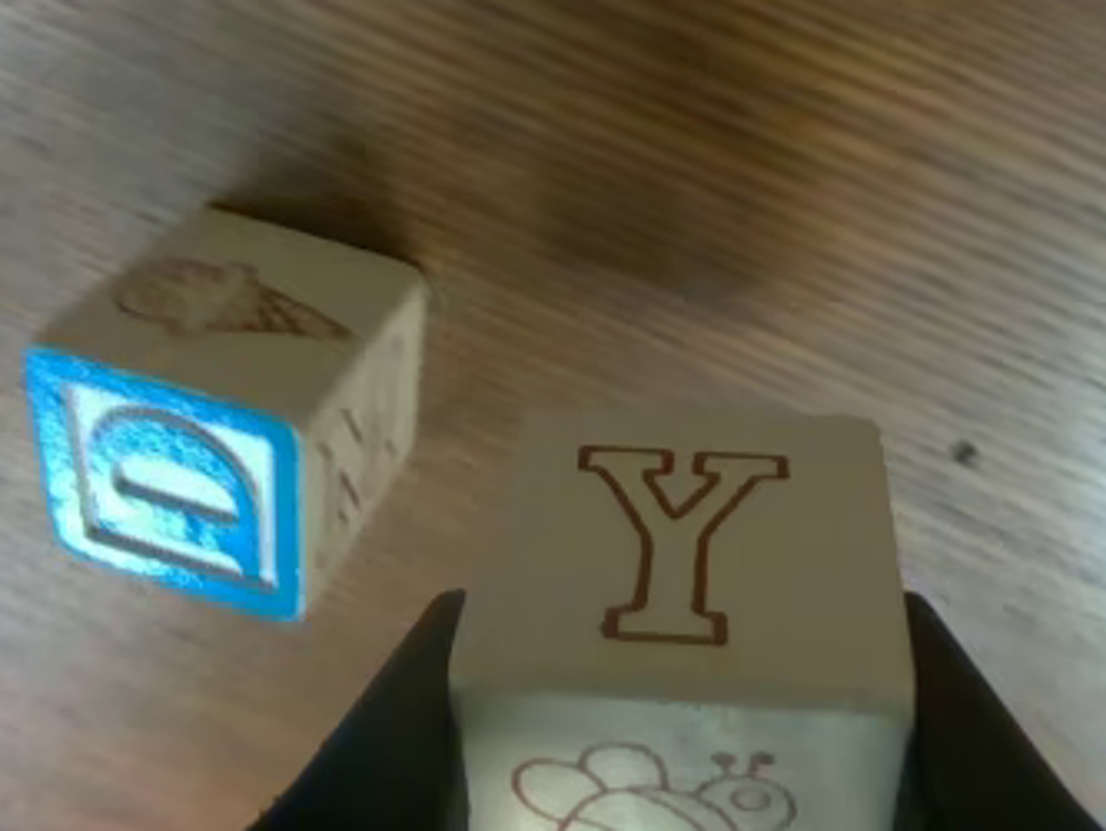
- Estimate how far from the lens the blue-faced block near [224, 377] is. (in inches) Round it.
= 4
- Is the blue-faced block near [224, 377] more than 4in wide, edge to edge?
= nope
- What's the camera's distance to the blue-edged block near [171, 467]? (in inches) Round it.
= 4
